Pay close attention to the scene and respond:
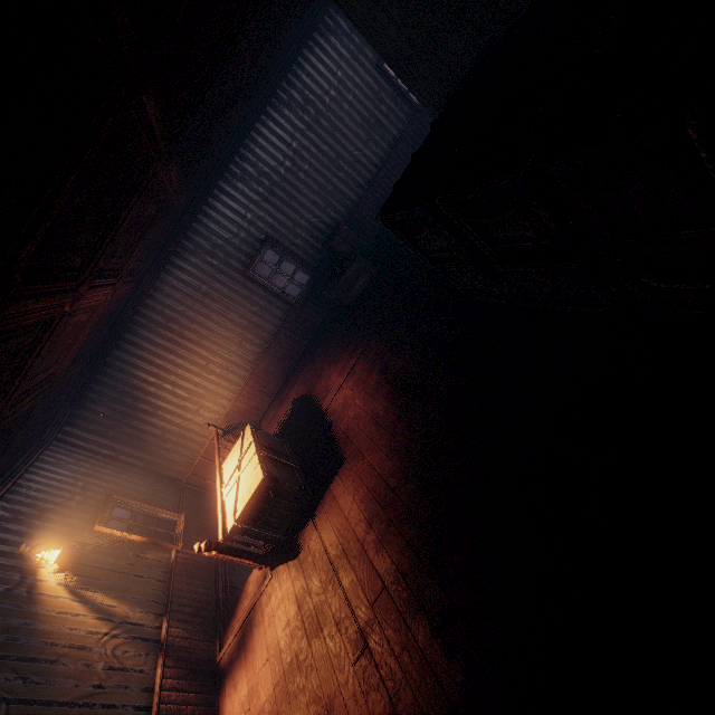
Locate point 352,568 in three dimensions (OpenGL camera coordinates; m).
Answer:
(-0.06, -2.47, -4.20)

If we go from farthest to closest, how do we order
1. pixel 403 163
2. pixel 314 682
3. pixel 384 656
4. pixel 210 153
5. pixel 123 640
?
pixel 403 163 > pixel 210 153 > pixel 123 640 > pixel 314 682 > pixel 384 656

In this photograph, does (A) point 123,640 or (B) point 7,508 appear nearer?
(A) point 123,640

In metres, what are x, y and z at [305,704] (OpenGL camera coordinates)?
(-0.55, -3.64, -3.75)

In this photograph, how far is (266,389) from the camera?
9430 mm

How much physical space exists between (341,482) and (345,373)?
2206 mm

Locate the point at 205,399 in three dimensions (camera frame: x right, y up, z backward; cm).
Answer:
(-381, -105, -894)

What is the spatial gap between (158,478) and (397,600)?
7.49 metres

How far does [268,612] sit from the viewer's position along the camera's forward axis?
16.5ft

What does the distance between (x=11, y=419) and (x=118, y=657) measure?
11.2 ft

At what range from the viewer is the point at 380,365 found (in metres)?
6.01

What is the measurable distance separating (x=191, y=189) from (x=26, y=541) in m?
6.42

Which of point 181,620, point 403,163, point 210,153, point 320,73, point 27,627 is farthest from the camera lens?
point 403,163

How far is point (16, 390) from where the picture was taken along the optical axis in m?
3.96

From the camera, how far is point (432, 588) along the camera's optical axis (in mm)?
3262

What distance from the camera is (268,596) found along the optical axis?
206 inches

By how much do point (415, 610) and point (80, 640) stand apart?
4575 mm

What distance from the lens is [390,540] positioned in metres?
3.94

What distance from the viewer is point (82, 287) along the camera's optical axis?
13.1 ft

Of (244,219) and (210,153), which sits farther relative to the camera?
(244,219)

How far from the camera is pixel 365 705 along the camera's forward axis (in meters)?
3.22

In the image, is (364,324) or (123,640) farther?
(364,324)

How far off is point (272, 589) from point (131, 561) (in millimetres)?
2840
